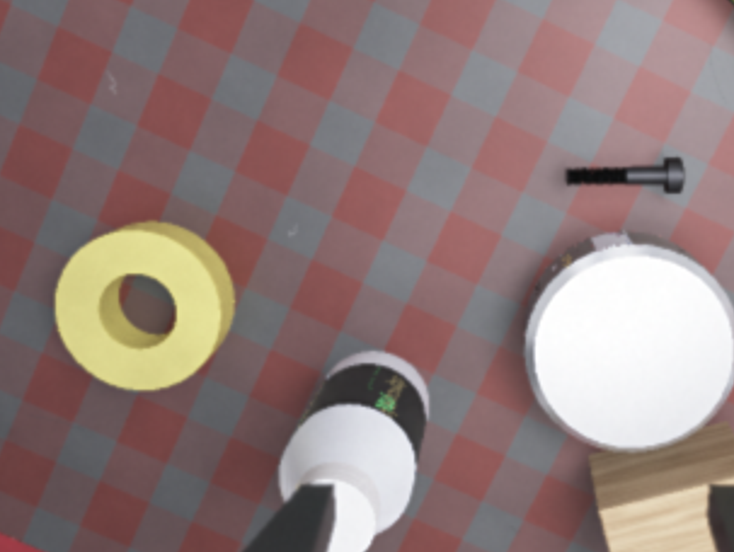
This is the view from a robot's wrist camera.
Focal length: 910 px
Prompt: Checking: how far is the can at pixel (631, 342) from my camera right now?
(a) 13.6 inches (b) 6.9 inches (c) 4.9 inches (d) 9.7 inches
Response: a

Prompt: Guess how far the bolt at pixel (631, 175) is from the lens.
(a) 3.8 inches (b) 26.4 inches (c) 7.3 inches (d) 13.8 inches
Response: d

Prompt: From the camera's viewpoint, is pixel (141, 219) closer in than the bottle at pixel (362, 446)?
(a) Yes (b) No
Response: b

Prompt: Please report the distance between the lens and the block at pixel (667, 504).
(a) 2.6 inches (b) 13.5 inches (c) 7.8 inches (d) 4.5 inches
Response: b

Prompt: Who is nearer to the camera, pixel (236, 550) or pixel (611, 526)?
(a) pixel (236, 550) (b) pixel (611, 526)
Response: b

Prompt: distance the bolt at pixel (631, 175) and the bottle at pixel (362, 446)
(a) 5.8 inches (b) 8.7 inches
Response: a

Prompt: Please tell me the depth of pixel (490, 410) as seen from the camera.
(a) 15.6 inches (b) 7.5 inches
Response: a

